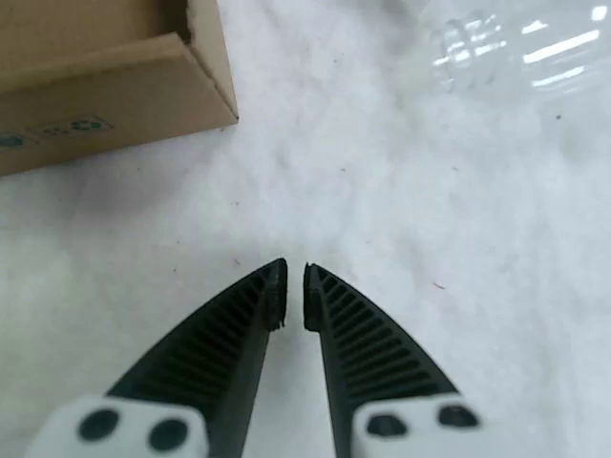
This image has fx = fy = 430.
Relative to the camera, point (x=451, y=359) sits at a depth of 6.3 in.
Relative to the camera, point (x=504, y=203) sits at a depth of 6.6 in.
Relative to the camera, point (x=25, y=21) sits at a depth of 6.2 in.
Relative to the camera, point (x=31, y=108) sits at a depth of 4.3 in.
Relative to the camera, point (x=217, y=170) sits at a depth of 6.6 in.
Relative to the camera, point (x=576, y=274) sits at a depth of 6.4 in.
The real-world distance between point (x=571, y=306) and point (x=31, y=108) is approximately 7.3 in.
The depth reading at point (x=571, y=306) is 6.3 in.
